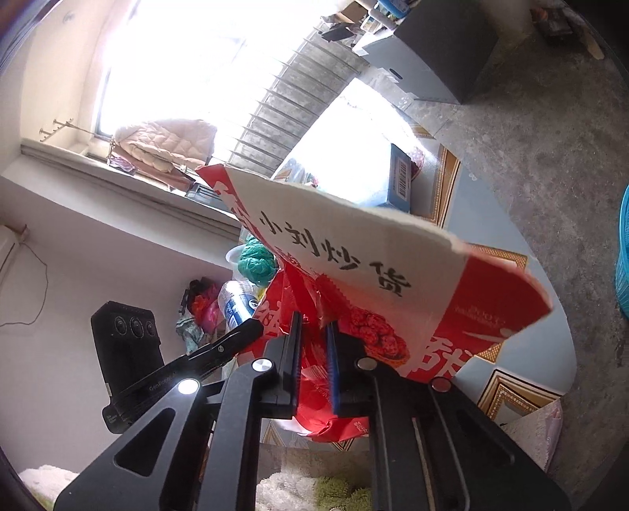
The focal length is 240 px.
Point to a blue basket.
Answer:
(623, 252)

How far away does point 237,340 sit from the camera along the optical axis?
7.32 inches

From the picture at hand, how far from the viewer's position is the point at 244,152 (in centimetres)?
229.1

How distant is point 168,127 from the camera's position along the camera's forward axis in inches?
63.89

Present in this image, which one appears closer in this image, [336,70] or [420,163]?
[420,163]

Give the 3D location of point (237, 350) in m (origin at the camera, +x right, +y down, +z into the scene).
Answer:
(-0.062, 0.074, 0.185)

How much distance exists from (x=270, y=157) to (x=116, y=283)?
6.212 feet

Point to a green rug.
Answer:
(334,491)

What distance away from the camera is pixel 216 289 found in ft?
4.687

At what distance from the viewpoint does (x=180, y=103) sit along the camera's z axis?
5.881 ft

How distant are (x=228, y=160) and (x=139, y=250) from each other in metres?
1.526

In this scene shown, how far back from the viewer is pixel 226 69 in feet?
5.168

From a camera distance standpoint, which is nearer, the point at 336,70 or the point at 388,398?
the point at 388,398

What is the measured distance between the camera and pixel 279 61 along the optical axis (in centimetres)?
159.6

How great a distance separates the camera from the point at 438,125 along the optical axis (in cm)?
79.6

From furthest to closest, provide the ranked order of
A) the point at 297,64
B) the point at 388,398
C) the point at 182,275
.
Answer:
the point at 297,64
the point at 182,275
the point at 388,398

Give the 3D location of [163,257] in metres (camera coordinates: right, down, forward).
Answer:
(-0.900, -0.019, 1.276)

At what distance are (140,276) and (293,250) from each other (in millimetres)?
1651

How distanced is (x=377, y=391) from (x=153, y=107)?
2.786m
